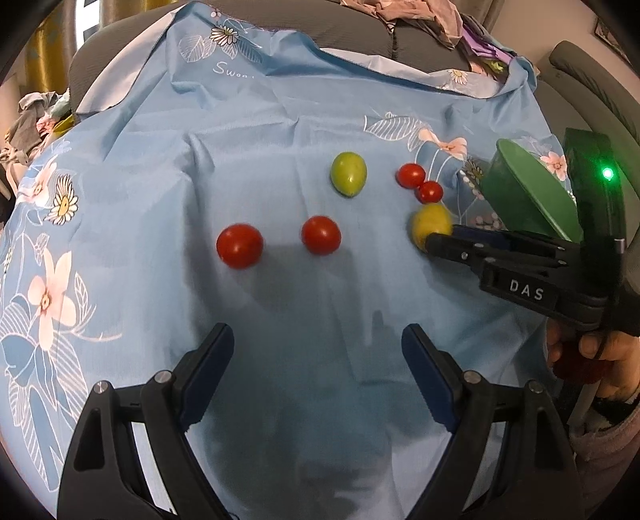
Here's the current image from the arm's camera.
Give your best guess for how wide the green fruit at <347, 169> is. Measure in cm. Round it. Roughly 3 centimetres.
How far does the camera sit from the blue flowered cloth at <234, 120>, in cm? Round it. Roughly 21 centimetres.
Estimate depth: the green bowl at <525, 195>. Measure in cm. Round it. Roughly 18 centimetres.
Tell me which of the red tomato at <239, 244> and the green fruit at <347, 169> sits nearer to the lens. The red tomato.
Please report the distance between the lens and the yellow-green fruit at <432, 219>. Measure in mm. Roughly 184 millimetres.
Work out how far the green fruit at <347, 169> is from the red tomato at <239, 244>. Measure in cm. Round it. Roughly 12 centimetres.
